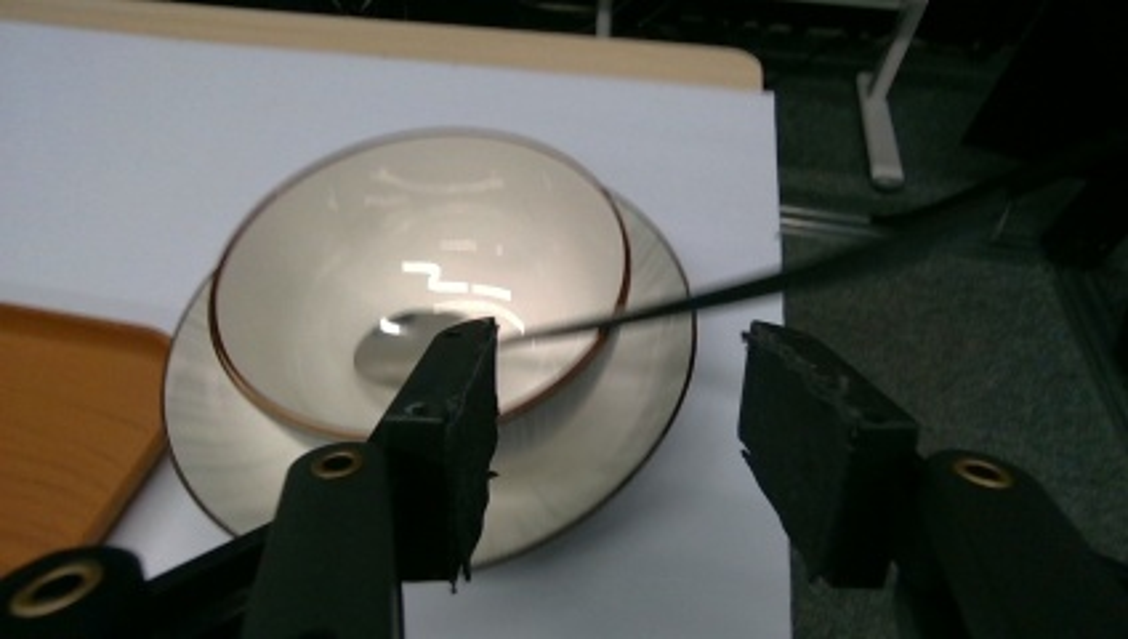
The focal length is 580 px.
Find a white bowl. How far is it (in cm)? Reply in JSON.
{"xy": [453, 222], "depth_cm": 20.4}
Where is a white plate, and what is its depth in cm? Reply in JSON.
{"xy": [578, 445], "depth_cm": 18.3}
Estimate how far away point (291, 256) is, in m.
0.179
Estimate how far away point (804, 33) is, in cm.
182.7
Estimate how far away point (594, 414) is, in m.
0.191
